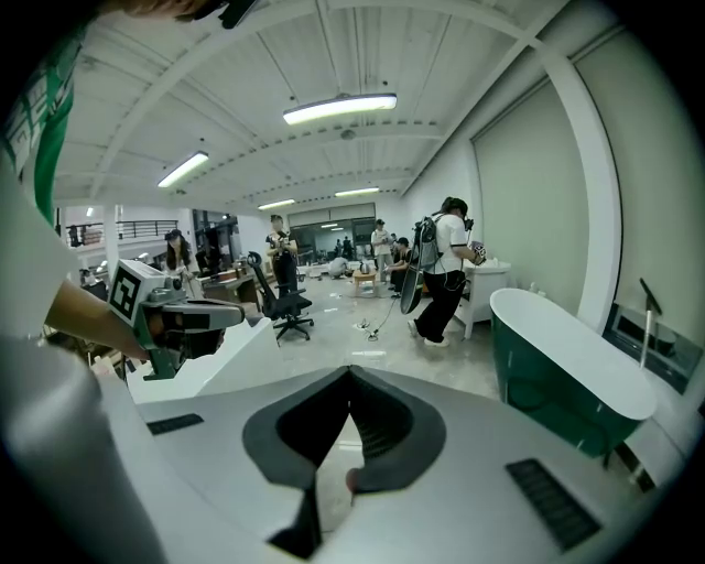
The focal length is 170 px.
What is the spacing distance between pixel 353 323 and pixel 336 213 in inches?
134.54

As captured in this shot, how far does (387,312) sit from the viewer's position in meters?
2.540

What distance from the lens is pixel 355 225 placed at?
4.583m

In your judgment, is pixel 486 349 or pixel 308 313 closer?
pixel 486 349

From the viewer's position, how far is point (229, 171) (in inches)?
92.31

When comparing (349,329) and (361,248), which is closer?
(349,329)

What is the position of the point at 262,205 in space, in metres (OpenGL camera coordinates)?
(-2.555, 2.316, -4.272)

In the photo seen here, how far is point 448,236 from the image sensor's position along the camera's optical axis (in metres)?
1.175

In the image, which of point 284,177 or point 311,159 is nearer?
point 311,159

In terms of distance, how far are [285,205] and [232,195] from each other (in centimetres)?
153.2

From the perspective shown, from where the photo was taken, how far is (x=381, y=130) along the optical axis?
1928 millimetres

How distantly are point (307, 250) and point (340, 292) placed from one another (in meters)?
1.919

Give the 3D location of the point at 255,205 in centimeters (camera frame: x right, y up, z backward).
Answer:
(-281.2, 234.4, -426.3)

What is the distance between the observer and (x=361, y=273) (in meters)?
3.408

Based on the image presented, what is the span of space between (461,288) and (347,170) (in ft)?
12.366

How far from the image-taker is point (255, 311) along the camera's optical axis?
295.5cm

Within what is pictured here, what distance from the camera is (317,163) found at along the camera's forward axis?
3060 millimetres
